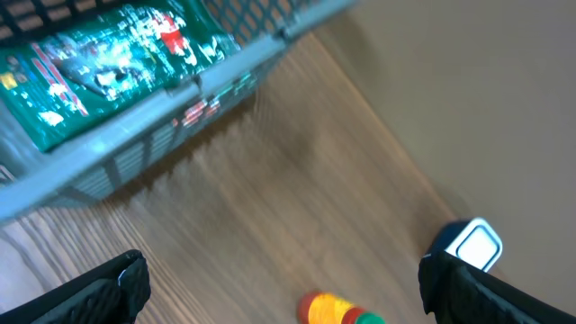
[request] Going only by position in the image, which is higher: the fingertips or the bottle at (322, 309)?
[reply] the fingertips
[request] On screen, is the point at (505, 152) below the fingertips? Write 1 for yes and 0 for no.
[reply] 0
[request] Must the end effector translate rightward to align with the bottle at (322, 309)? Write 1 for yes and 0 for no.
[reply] 1
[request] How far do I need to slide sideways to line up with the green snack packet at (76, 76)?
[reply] left by 28.0 cm
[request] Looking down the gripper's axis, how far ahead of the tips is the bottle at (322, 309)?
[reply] 19.8 cm
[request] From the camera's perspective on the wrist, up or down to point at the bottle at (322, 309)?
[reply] down
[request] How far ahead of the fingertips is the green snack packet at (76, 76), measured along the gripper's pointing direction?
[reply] 32.2 cm
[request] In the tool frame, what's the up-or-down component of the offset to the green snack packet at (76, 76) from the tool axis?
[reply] up by 0.7 cm
